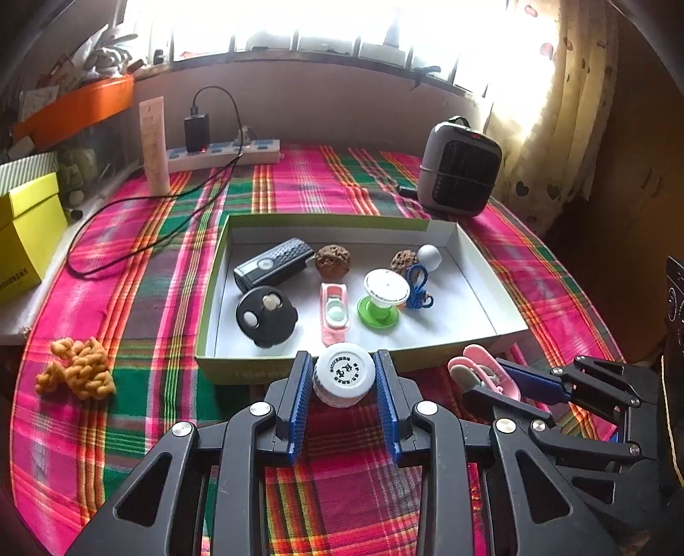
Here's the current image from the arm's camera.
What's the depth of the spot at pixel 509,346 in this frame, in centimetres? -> About 19.3 cm from the camera.
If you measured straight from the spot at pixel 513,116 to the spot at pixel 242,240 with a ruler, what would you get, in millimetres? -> Somewhere around 799 mm.
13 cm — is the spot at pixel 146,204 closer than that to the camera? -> No.
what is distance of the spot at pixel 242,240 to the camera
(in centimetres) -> I'd estimate 23.9 cm.
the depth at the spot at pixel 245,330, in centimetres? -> 15.6 cm from the camera.
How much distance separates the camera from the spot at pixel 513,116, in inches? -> 20.4 in from the camera.
